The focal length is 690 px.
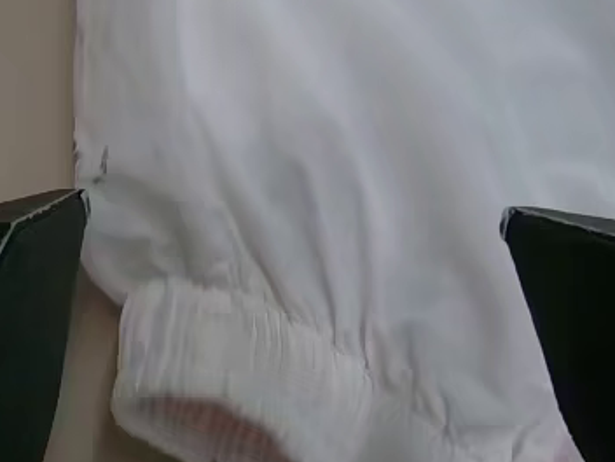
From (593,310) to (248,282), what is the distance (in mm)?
52

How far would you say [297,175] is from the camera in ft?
0.399

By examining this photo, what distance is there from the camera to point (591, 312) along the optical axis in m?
0.083

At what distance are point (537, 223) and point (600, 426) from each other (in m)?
0.027

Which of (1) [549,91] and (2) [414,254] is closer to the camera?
(2) [414,254]

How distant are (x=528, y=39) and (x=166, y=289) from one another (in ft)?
0.394

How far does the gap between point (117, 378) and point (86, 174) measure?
1.27 inches

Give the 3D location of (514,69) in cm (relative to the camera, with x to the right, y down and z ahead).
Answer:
(5.0, -4.0, 17.0)

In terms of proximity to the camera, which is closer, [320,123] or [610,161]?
[320,123]

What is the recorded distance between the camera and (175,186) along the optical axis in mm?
112

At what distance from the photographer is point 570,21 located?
0.189 m

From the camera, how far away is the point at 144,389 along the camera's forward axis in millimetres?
100

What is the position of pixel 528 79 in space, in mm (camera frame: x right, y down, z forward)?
(54, -37, 172)

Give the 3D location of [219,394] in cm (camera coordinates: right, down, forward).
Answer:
(-1.3, 2.4, 10.3)

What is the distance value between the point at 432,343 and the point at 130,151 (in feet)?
0.198

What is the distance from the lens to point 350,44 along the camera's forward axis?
14.1 centimetres

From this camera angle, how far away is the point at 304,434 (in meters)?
0.109

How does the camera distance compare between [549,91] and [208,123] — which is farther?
[549,91]

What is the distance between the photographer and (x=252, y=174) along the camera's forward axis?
0.118 metres

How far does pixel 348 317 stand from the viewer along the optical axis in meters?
0.118
